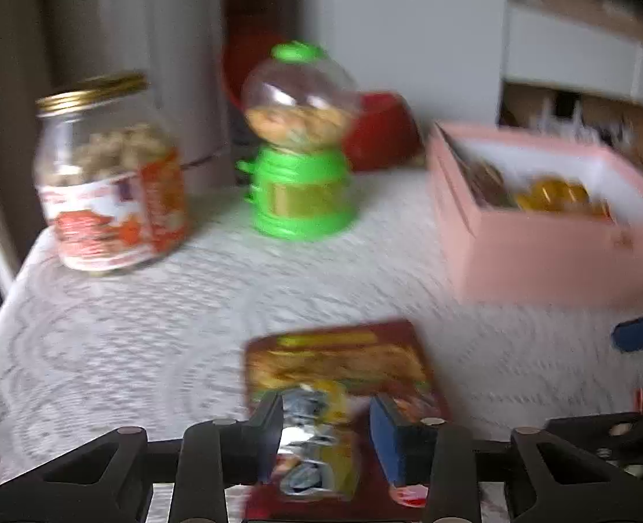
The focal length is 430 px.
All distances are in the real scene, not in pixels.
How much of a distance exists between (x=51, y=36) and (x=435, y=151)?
0.613m

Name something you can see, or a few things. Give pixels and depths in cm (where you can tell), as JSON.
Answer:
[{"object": "pink box", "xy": [567, 258], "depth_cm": 24.3}, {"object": "red snack pouch", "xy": [347, 374]}]

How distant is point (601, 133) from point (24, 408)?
6.330 feet

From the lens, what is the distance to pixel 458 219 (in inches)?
10.86

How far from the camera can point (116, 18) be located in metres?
0.538

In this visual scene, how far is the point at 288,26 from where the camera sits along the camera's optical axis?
3.117ft

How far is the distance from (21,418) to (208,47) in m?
0.653

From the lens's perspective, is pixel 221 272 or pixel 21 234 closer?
pixel 221 272

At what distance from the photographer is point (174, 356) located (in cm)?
23.3

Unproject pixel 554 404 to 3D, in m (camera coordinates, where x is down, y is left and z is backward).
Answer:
(0.074, -0.124, -0.198)

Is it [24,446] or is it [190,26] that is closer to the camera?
[24,446]

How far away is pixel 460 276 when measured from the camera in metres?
0.265

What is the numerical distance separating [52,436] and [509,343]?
0.862 ft

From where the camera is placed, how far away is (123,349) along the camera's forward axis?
0.775 feet

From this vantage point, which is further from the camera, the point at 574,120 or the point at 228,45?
the point at 574,120

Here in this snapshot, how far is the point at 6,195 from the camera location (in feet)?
1.409

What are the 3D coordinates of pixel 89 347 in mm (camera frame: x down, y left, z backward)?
(51, 143, -236)

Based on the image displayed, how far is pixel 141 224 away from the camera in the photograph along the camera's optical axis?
0.966 feet
